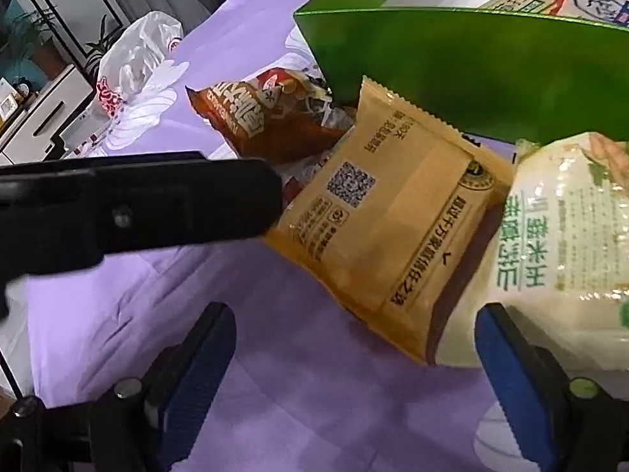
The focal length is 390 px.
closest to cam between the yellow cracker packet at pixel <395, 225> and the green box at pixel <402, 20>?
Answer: yellow cracker packet
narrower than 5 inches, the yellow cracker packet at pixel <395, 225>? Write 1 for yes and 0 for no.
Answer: 1
